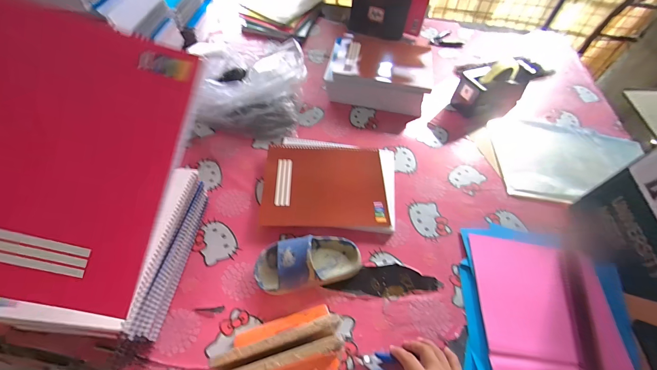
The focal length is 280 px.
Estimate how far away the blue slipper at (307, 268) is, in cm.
47.0
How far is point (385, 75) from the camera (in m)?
0.74
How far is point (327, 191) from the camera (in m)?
0.58
